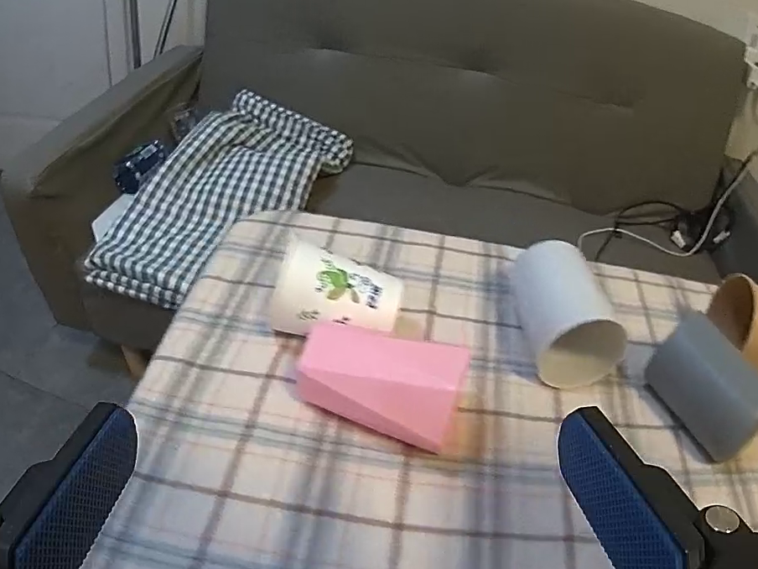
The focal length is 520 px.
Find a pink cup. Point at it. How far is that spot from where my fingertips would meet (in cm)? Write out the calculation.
Where the fingertips would meet: pixel (345, 398), depth ≈ 13.1 cm
Pink cup: pixel (386, 385), depth ≈ 28.4 cm
Forward = object depth - fingertip depth = 28.4 - 13.1 = 15.3 cm
Right of the fingertips ≈ 2.3 cm
Down from the fingertips ≈ 3.4 cm
Straight-line distance = √(forward² + right² + down²) = √(15.3² + 2.3² + 3.4²) = 15.8 cm
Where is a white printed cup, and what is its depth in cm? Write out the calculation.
Pixel: (336, 291)
Opposite edges: (275, 279), (392, 327)
Size in the image = √((392 - 275)² + (327 - 279)²) = 126 px
Real size ≈ 8.3 cm
Depth = focal length × real size / size in the image = 520 × 8.3 / 126 = 34.3 cm
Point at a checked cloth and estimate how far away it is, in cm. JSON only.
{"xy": [366, 528], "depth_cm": 26.1}
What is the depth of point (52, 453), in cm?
79.0
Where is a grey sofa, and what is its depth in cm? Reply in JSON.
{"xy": [449, 81], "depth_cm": 96.0}
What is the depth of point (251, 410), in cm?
31.9
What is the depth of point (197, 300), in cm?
39.8
